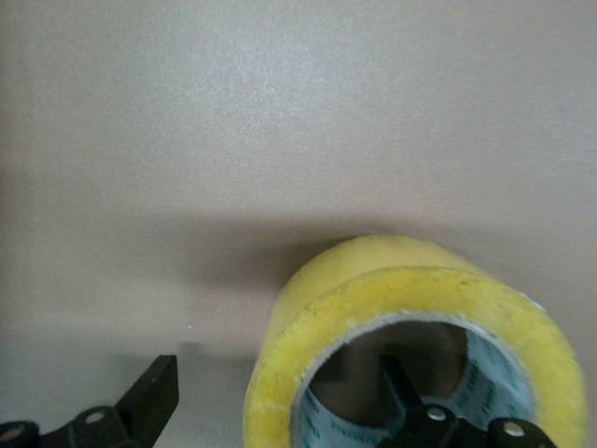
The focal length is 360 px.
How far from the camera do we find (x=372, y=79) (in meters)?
0.14

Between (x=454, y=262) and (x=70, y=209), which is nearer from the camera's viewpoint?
(x=454, y=262)

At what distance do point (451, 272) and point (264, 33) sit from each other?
0.359 ft

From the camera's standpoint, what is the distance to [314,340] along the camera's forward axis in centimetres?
10.5

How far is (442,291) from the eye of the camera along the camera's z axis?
10.1 centimetres

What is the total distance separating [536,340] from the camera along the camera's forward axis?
0.10m

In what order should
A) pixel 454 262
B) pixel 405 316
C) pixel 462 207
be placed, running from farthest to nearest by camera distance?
1. pixel 462 207
2. pixel 454 262
3. pixel 405 316

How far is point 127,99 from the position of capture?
142 mm

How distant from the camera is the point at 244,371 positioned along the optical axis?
161mm

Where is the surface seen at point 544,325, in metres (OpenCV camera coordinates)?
(0.069, 0.028, 0.102)

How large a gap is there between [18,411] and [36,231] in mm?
87

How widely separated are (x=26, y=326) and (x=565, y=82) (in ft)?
0.81

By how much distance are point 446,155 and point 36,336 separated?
193 mm

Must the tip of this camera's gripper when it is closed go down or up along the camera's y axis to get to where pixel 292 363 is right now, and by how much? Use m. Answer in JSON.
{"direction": "up", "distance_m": 0.022}

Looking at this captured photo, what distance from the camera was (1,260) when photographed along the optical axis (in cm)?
15.4

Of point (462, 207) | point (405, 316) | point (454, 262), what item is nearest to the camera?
point (405, 316)

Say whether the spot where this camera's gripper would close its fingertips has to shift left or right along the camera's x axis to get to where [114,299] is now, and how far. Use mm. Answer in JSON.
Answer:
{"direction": "left", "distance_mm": 71}

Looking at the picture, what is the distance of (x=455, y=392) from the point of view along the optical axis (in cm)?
15.9

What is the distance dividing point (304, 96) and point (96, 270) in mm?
114

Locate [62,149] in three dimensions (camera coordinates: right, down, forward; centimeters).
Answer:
(-9.7, -3.2, 14.6)

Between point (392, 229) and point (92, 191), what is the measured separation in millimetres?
125

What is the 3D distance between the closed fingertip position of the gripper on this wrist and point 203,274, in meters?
0.05

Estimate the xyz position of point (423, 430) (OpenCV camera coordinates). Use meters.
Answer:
(0.033, 0.055, 0.098)

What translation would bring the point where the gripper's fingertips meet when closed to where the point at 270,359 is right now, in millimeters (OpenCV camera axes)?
(1, -23, -57)

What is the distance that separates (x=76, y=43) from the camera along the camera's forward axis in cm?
13.9

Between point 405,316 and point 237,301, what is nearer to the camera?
point 405,316
